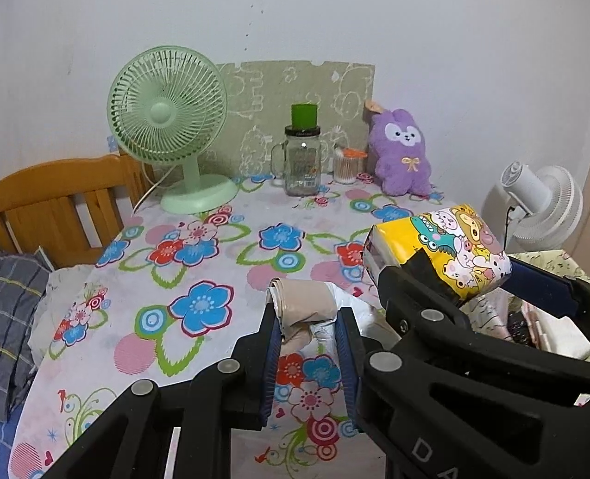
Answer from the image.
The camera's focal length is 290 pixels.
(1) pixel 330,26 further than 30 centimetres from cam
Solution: Yes
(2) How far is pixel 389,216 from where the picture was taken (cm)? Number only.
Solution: 51.2
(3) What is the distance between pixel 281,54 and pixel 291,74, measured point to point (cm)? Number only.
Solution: 5.3
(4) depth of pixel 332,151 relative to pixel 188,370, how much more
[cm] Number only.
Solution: 43.0
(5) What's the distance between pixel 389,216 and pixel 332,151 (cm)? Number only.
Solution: 26.0
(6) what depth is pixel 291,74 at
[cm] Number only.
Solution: 57.5
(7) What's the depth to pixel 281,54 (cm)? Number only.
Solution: 54.7
